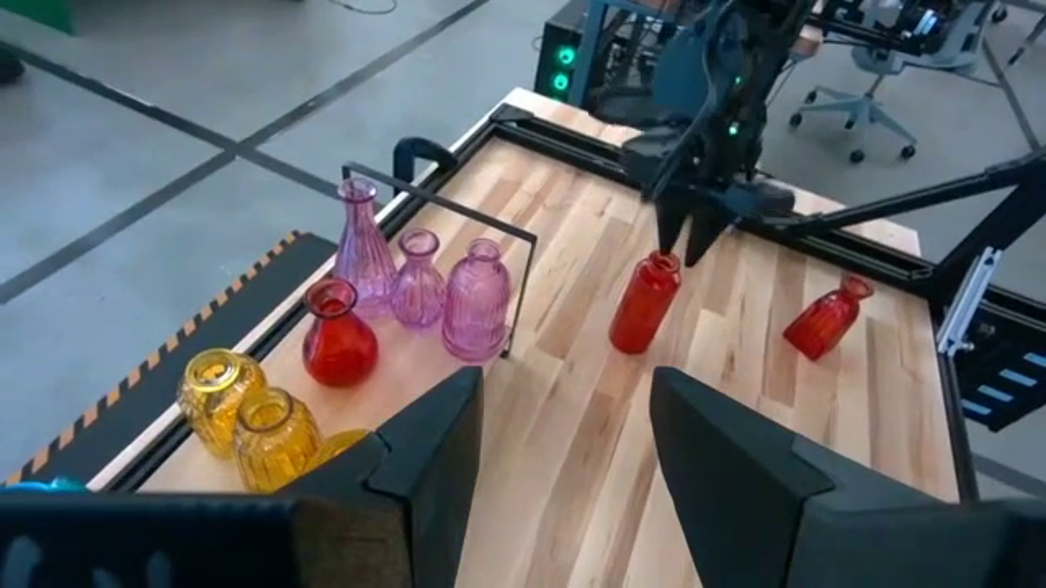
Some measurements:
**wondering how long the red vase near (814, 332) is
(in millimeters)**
110 mm

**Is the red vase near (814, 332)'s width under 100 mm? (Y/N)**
Y

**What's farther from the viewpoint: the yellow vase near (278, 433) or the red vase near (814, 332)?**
The red vase

